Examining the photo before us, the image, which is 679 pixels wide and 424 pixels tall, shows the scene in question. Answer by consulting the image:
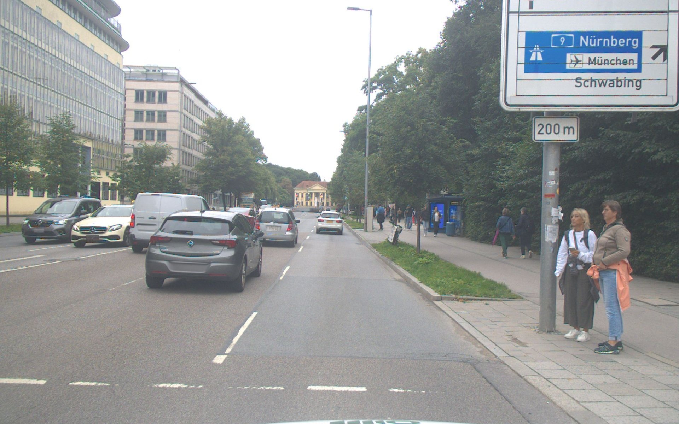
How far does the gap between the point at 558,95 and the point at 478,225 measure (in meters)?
22.8

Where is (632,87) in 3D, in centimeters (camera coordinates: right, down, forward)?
(374, -150, 744)

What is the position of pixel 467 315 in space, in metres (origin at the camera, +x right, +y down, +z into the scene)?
(1.90, 1.58, 8.86)

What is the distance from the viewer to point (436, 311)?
933 cm

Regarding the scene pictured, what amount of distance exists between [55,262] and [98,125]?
5320cm

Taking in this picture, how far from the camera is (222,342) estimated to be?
22.2ft

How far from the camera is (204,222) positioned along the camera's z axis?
973cm

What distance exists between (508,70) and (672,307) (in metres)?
5.16

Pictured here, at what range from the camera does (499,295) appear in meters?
10.6

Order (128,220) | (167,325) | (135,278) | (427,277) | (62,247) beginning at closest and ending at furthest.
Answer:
(167,325)
(135,278)
(427,277)
(128,220)
(62,247)

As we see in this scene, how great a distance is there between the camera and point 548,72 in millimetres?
7577

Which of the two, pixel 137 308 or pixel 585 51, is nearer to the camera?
pixel 585 51

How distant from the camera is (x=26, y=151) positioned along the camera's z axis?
3069 centimetres

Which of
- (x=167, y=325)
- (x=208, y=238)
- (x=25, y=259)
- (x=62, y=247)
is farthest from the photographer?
(x=62, y=247)

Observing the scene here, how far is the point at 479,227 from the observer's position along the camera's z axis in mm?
29375

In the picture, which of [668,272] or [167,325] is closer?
[167,325]

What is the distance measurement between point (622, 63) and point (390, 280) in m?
7.51

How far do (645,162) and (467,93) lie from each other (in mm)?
18842

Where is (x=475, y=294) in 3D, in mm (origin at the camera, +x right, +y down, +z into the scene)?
(2413, 1518, 10545)

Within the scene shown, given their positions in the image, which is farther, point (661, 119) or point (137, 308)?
point (661, 119)

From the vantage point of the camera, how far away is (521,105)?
7.61 metres

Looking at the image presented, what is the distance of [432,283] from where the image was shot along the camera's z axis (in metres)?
12.0

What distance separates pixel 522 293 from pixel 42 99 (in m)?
50.4
